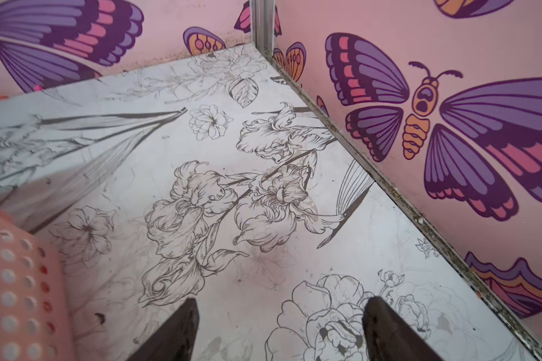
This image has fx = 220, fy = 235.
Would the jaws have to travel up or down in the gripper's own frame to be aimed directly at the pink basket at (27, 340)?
down

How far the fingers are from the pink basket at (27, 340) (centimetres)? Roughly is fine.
15

